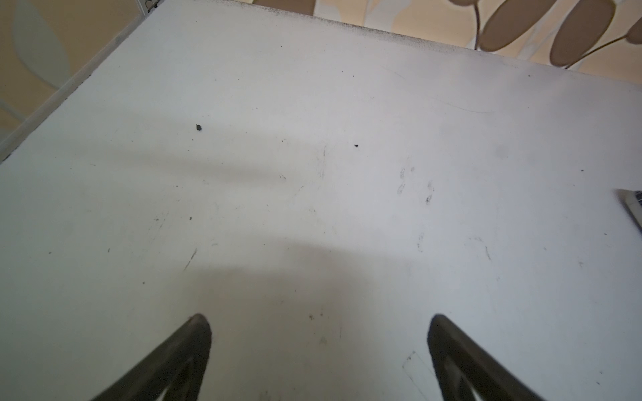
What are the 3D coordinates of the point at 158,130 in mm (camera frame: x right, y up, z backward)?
(-136, 56, -189)

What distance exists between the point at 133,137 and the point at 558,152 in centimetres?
42.1

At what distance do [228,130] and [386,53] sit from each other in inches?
9.46

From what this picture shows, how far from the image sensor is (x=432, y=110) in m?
0.255

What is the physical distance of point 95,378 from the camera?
10.9cm

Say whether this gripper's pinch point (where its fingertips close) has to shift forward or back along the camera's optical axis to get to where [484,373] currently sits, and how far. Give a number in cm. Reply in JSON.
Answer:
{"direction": "back", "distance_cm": 3.0}

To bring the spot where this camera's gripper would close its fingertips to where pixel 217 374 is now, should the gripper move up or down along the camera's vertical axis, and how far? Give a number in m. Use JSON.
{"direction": "down", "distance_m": 0.034}

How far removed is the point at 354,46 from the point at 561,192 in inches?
11.02

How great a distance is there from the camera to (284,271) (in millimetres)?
146

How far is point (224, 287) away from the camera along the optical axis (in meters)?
0.137

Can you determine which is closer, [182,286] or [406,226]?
[182,286]

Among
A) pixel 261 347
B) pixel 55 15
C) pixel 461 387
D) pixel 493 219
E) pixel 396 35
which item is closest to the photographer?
pixel 461 387

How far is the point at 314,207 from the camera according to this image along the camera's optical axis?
0.565ft

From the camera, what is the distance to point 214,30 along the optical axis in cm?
27.6

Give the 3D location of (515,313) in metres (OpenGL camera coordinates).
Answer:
(0.133, -0.072, -0.152)

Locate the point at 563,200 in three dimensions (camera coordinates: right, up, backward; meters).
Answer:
(0.231, 0.000, -0.212)

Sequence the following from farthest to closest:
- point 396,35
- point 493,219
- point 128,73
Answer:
point 396,35
point 128,73
point 493,219

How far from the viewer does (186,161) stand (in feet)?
0.581

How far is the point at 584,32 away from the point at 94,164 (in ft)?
2.105

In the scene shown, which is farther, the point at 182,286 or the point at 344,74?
the point at 344,74

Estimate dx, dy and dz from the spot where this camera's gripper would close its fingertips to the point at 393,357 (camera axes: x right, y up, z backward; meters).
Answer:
(0.043, -0.035, -0.036)

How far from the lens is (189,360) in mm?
81

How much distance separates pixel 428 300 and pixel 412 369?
40 millimetres

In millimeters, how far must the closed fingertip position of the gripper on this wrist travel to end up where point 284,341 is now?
46

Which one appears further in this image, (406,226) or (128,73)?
(128,73)

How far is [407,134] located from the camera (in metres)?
0.228

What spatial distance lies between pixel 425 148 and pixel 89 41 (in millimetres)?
401
